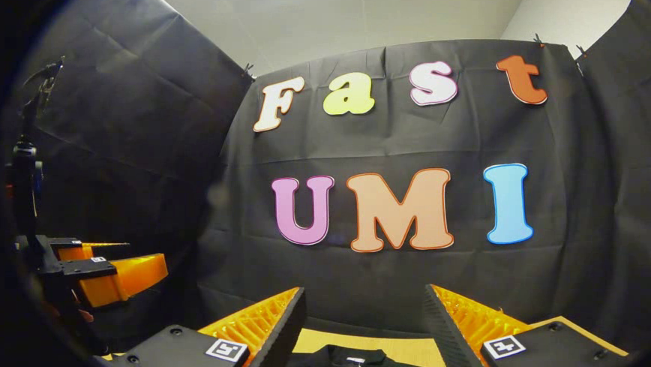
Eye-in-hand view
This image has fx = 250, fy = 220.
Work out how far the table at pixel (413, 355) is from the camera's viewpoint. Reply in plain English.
The camera is separated from the table at pixel (413, 355) by 0.498 m.
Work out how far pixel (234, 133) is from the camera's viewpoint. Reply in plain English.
In camera coordinates, pixel (234, 133) has a depth of 1.235 m.
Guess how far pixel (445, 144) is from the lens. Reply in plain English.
Pixel (445, 144) lies at roughly 0.786 m from the camera.
